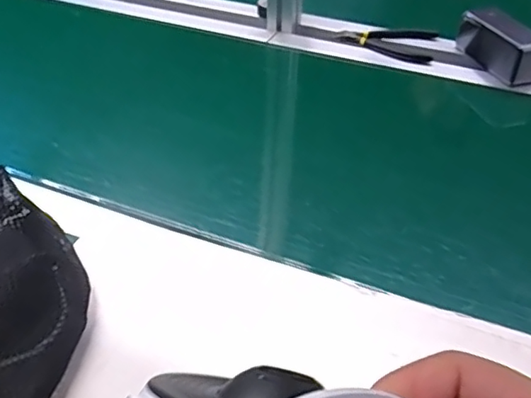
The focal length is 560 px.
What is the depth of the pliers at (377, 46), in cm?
79.6
